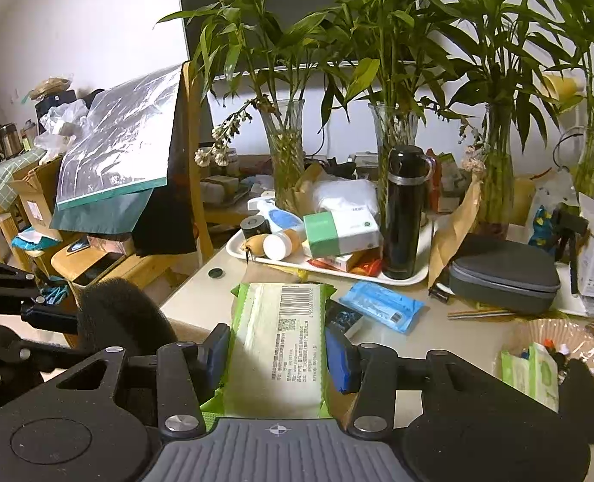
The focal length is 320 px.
1. Work out how far the point at (215,57) is from the camera's viewpoint. Spell it out.
fifty-eight centimetres
2. Work out how far the point at (498,88) is from the camera's viewpoint. Spell it out.
forty-six centimetres
3. Work out how far the point at (392,68) is from the camera's viewpoint. Spell it out.
forty-nine centimetres
4. Work out how far the point at (199,374) is from the camera's viewpoint. Spell it out.
nine centimetres
5. Work out how far the point at (18,189) is from the camera's viewpoint. Spell it out.
ninety-four centimetres
